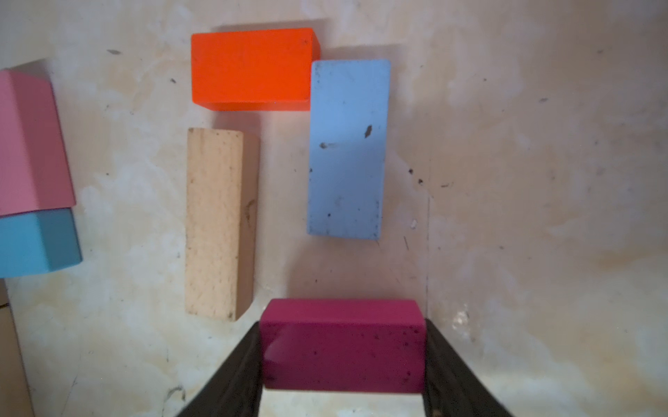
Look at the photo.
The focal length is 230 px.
<question>What is the distance between the camera and the spot at pixel (175, 392)?</question>
<answer>About 12.5 cm.</answer>
<question>What is the true 3D distance from the spot at pixel (223, 350) to the tan block near (216, 223)?</question>
<answer>Close to 6.5 cm.</answer>
<question>Estimate the real-world distance between the orange block near (251, 68) and the grey-blue block near (347, 147).</question>
<answer>Close to 4.8 cm.</answer>
